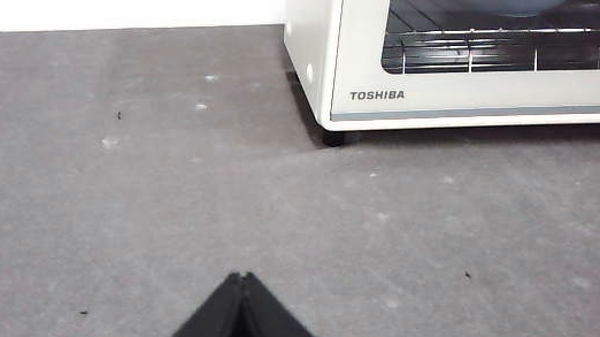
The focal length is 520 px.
Distance of the oven located at [440, 98] from the gripper fingertips, in cm?
Answer:
32.4 centimeters.
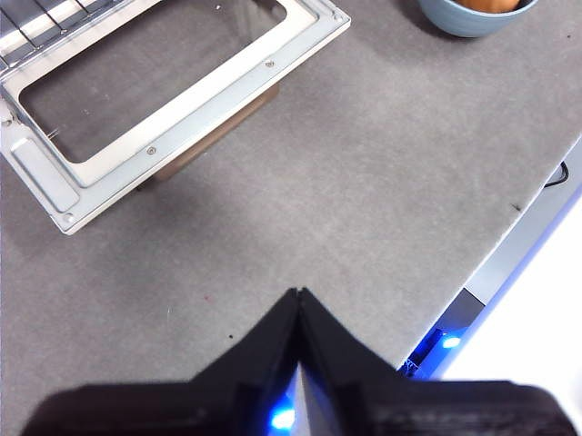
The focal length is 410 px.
Distance of the bowl located at [464, 20] from the gripper fingertips, in cm?
Answer:
35.7 centimeters.
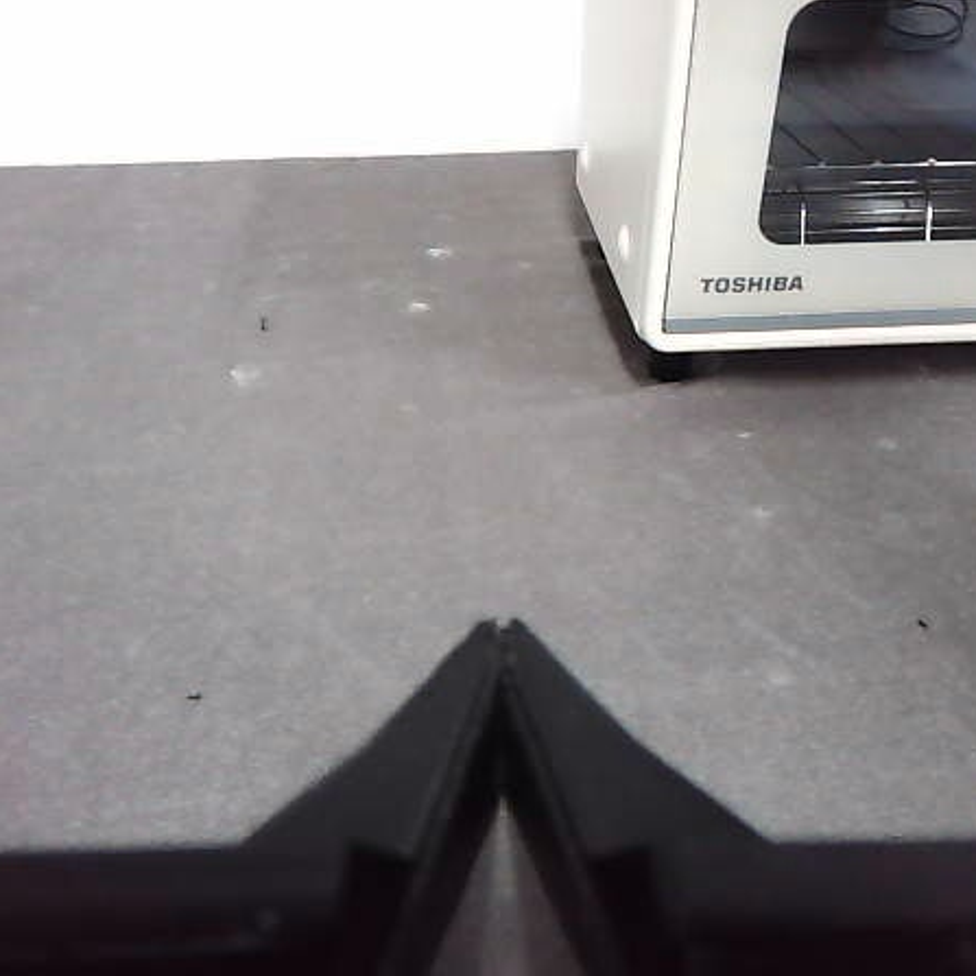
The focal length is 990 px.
Distance of the oven located at [876, 256] from the gripper fingertips, in cm?
Answer:
32.1 centimeters.
